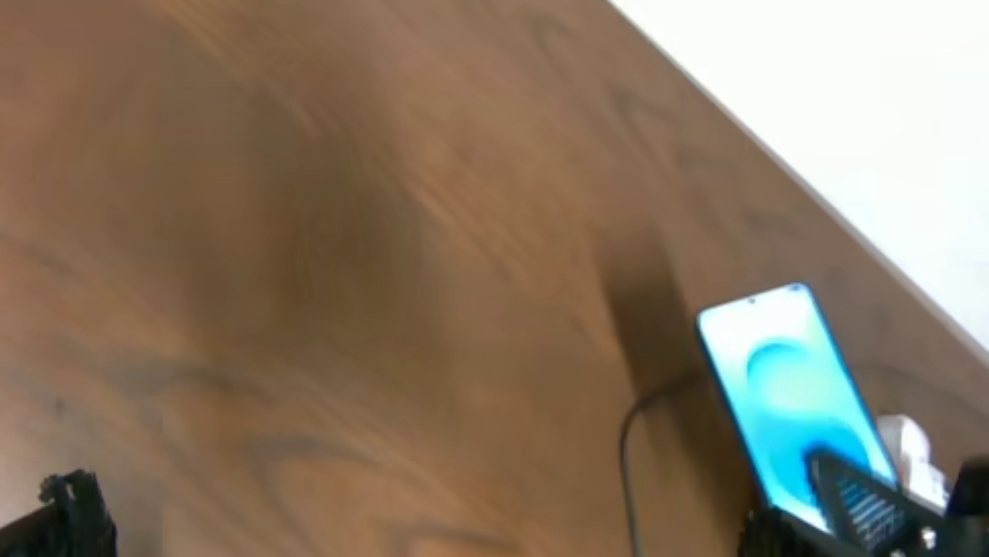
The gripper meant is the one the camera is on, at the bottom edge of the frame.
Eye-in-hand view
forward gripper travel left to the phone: 251 millimeters
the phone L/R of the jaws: right
